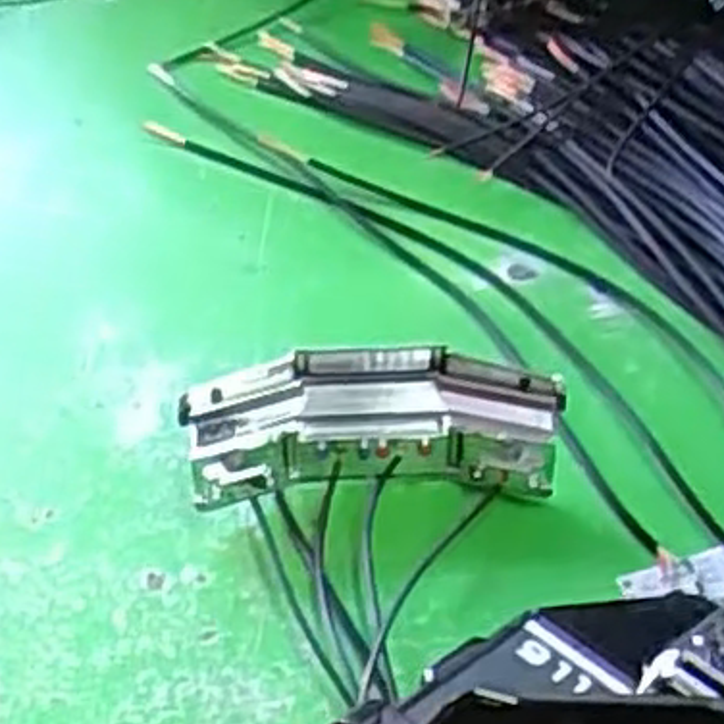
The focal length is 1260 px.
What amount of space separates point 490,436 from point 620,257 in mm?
100

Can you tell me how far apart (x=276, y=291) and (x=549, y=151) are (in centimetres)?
10.8

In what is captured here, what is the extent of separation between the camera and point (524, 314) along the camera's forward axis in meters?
0.388

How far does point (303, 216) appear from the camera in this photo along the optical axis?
435mm

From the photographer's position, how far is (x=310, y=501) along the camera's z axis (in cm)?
34.3

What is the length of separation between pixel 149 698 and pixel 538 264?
18.5cm

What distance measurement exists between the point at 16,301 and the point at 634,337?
0.651ft

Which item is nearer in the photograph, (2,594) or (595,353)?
(2,594)

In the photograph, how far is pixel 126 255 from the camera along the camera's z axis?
430 millimetres

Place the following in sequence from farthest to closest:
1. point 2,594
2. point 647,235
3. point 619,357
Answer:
point 647,235
point 619,357
point 2,594

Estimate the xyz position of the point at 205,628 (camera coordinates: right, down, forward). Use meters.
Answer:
(-0.040, 0.067, 0.316)

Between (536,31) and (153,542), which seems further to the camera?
(536,31)

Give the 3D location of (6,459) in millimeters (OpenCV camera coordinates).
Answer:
(-101, 28, 360)

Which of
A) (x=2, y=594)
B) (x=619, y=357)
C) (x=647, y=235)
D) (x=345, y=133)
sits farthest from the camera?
(x=345, y=133)

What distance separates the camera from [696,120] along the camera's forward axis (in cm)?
42.8

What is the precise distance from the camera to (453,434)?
0.340 meters

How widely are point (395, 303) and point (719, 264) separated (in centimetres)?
10.2

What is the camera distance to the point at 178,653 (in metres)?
0.312

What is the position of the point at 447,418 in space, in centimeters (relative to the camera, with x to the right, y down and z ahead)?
(2.3, 1.5, 34.0)

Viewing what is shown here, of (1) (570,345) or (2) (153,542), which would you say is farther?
(1) (570,345)

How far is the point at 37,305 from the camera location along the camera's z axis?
0.412 meters

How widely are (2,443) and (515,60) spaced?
23.7 cm

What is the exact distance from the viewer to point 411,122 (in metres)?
0.457
